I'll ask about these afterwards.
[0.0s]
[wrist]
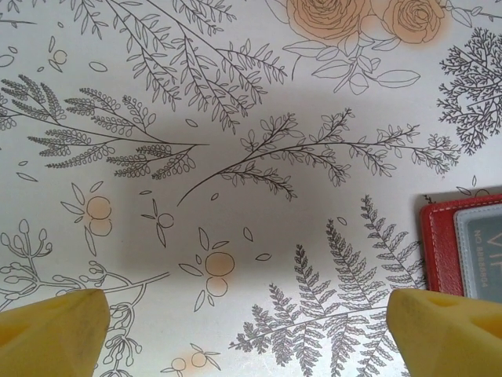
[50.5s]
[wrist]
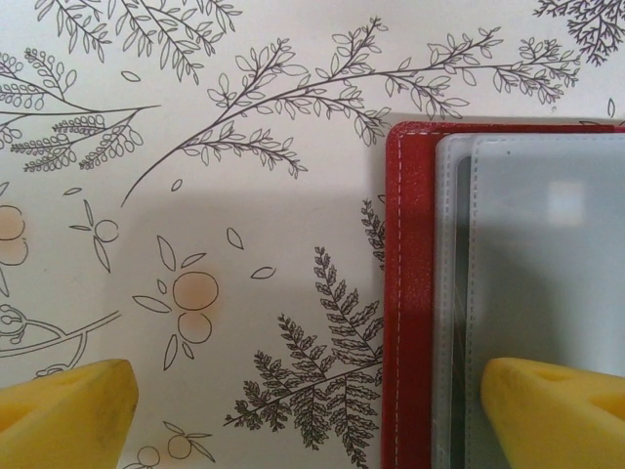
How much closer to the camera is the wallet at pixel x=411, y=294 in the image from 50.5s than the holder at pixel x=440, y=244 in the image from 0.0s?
37 mm

